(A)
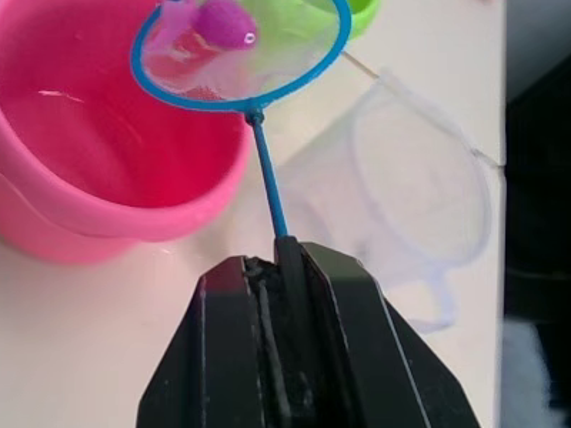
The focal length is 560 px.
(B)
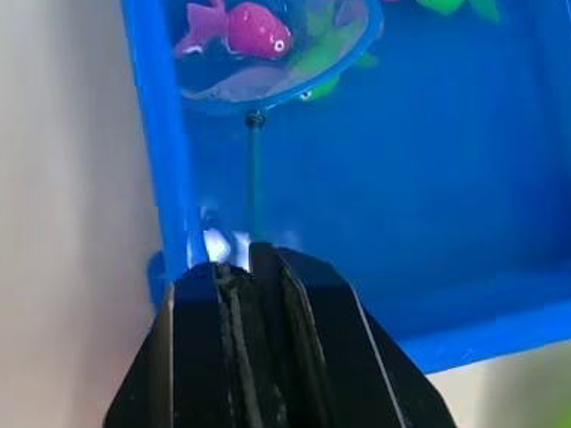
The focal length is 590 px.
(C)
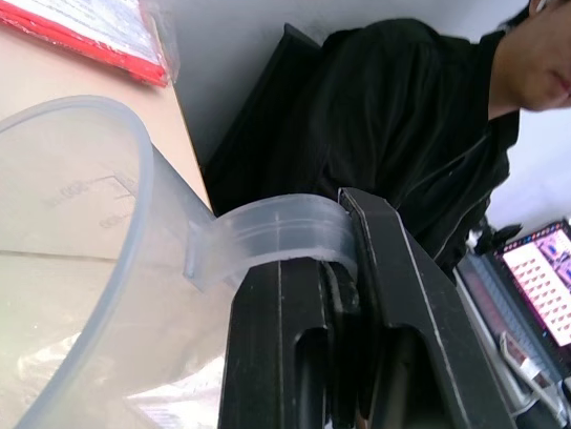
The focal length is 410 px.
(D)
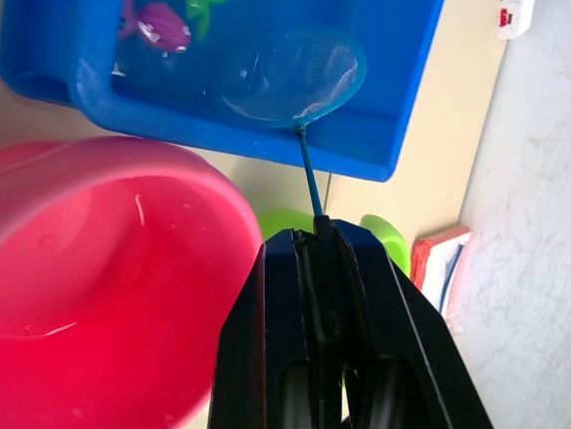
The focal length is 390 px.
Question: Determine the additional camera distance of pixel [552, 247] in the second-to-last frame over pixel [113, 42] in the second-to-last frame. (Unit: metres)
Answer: 0.825 m farther.

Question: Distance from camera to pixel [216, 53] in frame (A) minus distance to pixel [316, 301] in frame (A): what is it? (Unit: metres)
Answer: By about 0.134 m.

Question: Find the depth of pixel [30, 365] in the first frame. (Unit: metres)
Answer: 0.242 m from the camera.

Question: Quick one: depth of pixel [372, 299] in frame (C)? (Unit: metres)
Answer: About 0.062 m.

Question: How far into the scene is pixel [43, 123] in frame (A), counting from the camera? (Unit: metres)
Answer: The camera is 0.273 m from pixel [43, 123] in frame (A).

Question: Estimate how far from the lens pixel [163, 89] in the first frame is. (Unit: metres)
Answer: That's 0.208 m.

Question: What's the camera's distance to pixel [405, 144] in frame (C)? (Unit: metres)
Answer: Close to 0.694 m.

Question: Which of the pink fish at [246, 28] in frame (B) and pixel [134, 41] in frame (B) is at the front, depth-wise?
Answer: Pixel [134, 41] in frame (B) is in front.

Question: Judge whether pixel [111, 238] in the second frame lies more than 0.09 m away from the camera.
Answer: Yes

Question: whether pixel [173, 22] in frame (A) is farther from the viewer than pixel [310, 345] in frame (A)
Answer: Yes

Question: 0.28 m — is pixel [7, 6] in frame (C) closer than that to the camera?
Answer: No

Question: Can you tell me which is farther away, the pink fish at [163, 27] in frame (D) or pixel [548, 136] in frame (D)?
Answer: Farther: pixel [548, 136] in frame (D)

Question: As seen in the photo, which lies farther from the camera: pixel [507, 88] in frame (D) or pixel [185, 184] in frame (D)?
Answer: Pixel [507, 88] in frame (D) is more distant.

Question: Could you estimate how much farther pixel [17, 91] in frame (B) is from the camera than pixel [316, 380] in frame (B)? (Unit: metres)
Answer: It's 0.159 m deeper.

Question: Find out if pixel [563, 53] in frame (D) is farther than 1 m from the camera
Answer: No

